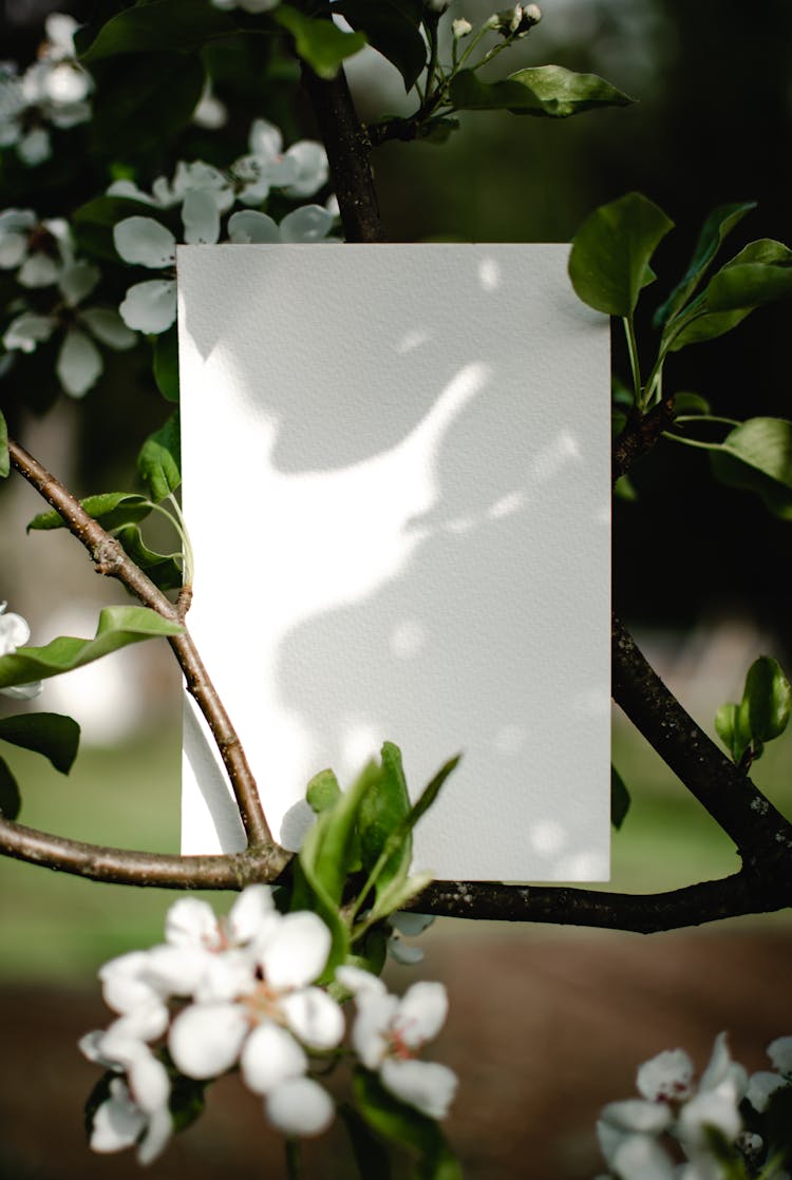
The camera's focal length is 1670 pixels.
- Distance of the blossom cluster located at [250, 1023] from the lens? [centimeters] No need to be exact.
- Roughly 34 cm from the viewpoint.
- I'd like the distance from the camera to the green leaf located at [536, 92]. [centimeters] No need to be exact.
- It's roughly 44 cm from the lens.
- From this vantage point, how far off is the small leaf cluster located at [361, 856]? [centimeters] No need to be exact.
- About 39 cm.
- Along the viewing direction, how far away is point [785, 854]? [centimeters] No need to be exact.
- I'd say 44 cm.
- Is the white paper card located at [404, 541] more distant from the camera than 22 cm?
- yep
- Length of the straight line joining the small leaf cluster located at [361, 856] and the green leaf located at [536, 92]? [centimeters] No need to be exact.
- 20 cm
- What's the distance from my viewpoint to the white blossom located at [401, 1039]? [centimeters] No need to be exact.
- 36 cm or so.
